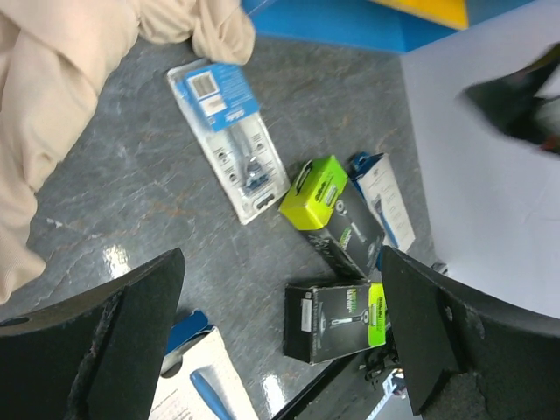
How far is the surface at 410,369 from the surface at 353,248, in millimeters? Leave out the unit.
404
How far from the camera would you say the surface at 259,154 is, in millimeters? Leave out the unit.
458
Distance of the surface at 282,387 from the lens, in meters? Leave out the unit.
0.464
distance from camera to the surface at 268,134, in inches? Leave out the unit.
18.4
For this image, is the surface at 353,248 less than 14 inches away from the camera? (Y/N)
N.
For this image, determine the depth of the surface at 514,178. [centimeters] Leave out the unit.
71.6
